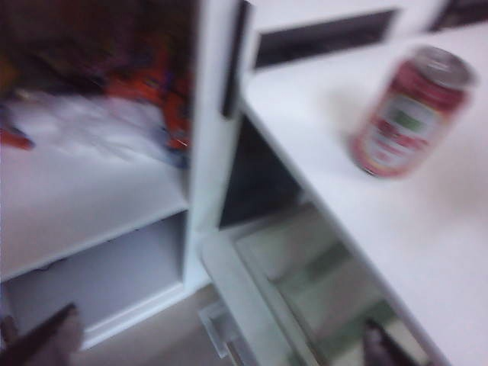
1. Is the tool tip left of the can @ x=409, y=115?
Yes.
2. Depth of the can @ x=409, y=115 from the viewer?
29.0 cm.
